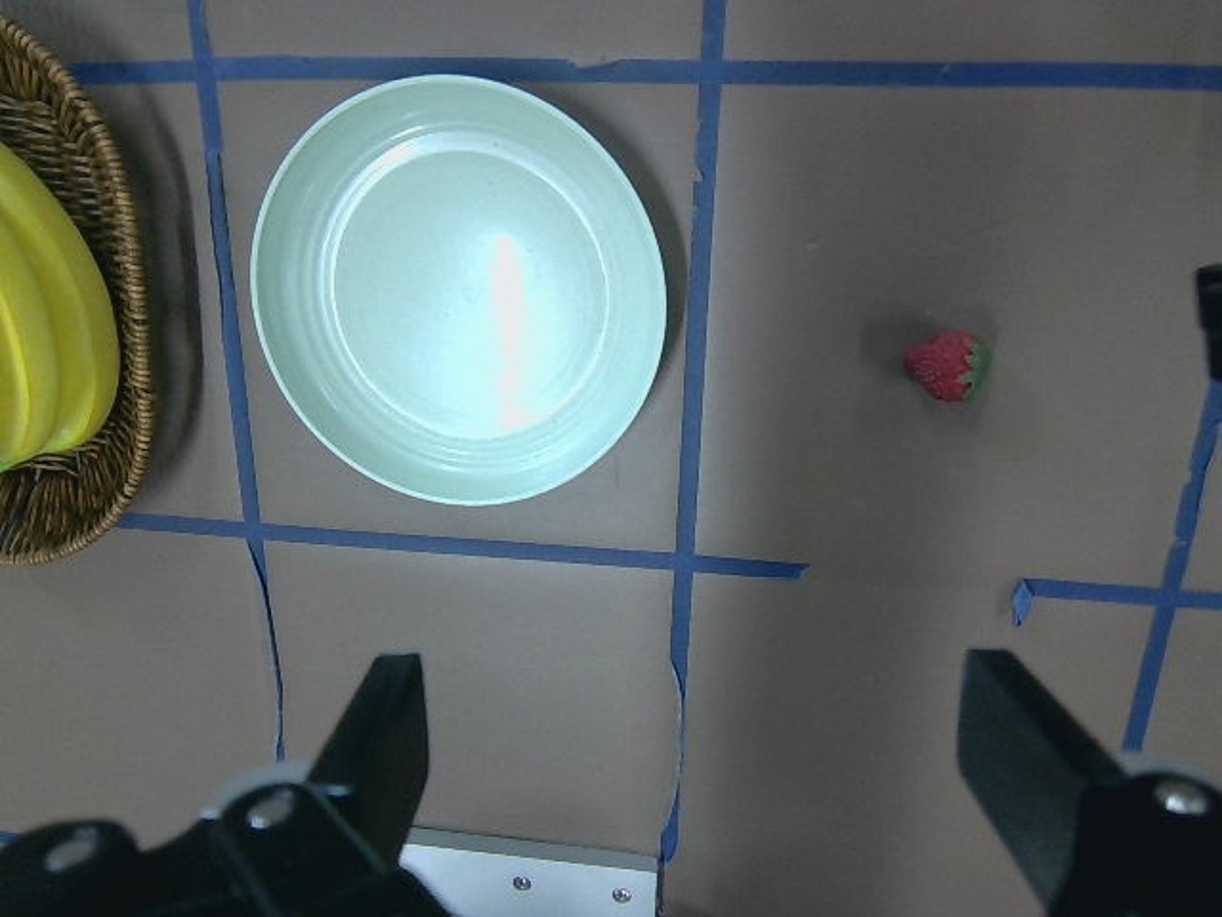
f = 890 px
1. Does the plate @ [461, 287] fit in 14 centimeters of space side to side? Write 1 for yes and 0 for no.
0
2. I need the width of the strawberry @ [948, 363]. (in centimetres)
3.4 centimeters.
